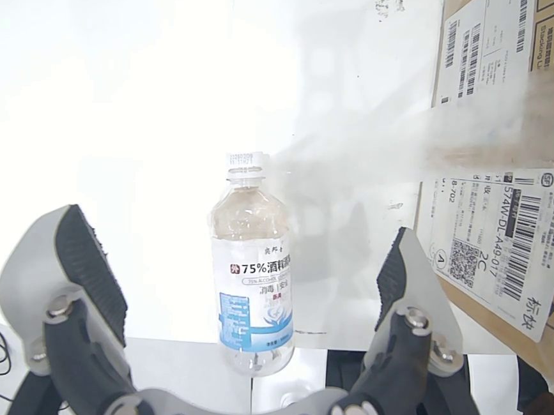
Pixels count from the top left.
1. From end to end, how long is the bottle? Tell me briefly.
About 6.8 inches.
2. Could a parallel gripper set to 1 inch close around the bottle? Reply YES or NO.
NO
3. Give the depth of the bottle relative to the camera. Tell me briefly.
It's about 8.4 inches away.
